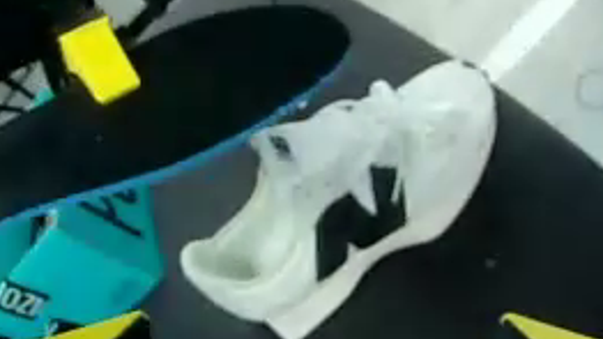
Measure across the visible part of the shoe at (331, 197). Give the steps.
Physical size ~ 28.2 cm
Edges: (203, 294), (486, 80)
Apparent size = sqrt((486 - 203)**2 + (294 - 80)**2) = 355 px
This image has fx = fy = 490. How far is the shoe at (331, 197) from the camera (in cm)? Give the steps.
Distance from the camera = focal length * physical size / apparent size = 490 * 28.2 / 355 = 38.9 cm
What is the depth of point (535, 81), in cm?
126.4
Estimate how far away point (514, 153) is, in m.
0.39
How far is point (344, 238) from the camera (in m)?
0.36
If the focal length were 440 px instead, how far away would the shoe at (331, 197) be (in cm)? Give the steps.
Distance from the camera = focal length * physical size / apparent size = 440 * 28.2 / 355 = 35.0 cm
